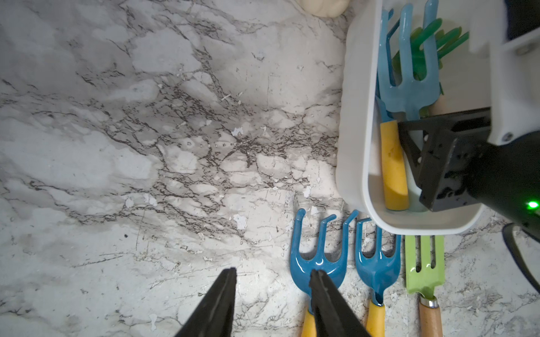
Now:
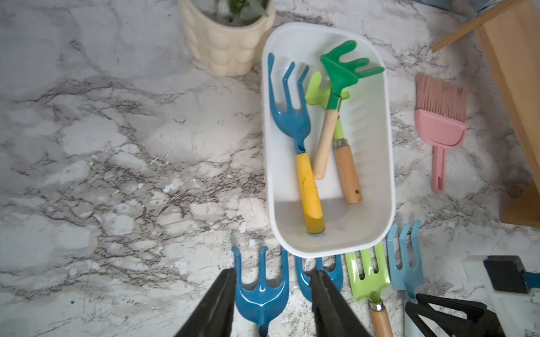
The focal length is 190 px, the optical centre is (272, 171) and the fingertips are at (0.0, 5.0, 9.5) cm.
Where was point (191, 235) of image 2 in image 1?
[254, 189]
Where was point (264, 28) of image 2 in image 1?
out of view
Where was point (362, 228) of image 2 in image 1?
[441, 214]
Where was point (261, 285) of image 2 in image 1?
[319, 256]
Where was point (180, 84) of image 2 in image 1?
[264, 13]
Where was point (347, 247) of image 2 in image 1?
[429, 229]
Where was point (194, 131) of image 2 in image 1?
[272, 72]
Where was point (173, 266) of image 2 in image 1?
[232, 218]
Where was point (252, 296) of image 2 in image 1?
[307, 267]
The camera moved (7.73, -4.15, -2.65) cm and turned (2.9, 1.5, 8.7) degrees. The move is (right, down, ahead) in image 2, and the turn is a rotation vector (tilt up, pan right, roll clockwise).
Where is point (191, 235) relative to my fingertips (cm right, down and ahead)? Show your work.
Same point in image 1: (254, 189)
Lens distortion: small
Corrected for the turn = (254, 189) rotated by (-2.9, -1.5, -8.7) degrees = (253, 202)
Shift in x = 253 - 191 = 62 px
Pixels from centre = 253 - 272 = -19 px
Depth = (focal length * move right - pixels from centre * move ahead) / shift = (190 * 7.73 - (-19) * (-2.65)) / 62 = (1468.7 - 50.35) / 62 = 1418.35 / 62 = 22.9 cm
Right of the camera: about -9.8 cm
Down from the camera: about 7.3 cm
From the fingertips = (right, down, depth) - fingertips = (-9.8, 7.3, 22.9) - (0.0, 5.0, 9.5) = (-9.8, 2.3, 13.4) cm
If I closed now, would that point be between the fingertips? no
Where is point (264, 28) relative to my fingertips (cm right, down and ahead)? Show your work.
Same point in image 1: out of view, so can't triangulate
Estimated depth: about 19.5 cm
Right of the camera: about -0.8 cm
Down from the camera: about -13.9 cm
From the fingertips = (right, down, depth) - fingertips = (-0.8, -13.9, 19.5) - (0.0, 5.0, 9.5) = (-0.8, -18.9, 10.0) cm
If I closed now, would that point be between the fingertips? no
